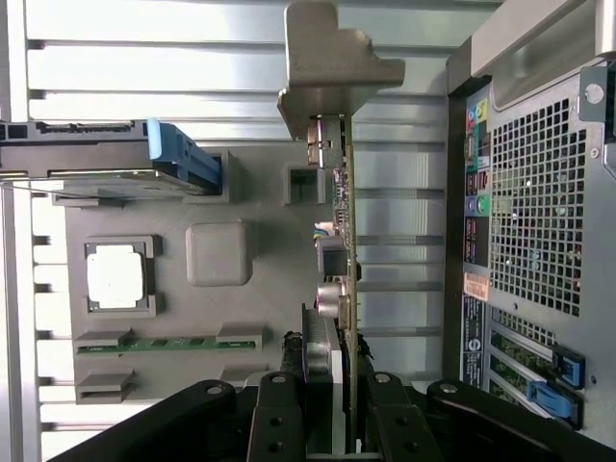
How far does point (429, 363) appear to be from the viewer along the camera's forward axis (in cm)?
32.8

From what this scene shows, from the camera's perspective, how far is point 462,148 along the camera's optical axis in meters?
0.303

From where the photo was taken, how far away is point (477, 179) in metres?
0.286

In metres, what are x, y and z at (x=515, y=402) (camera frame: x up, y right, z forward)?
(-0.121, 0.150, 0.271)

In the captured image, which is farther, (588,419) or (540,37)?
(540,37)

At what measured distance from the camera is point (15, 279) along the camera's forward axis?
12.34 inches

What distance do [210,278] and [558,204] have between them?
18.4 cm

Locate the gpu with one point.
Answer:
(344, 240)

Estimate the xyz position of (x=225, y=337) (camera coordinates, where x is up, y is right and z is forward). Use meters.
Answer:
(-0.079, -0.063, 0.293)

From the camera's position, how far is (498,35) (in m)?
0.231

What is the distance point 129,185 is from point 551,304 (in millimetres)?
238

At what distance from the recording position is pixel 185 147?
181 millimetres

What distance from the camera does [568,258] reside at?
7.66 inches

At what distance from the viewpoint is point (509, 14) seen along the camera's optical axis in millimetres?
218

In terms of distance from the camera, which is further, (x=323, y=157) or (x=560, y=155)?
(x=560, y=155)

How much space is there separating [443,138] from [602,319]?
19.3 cm
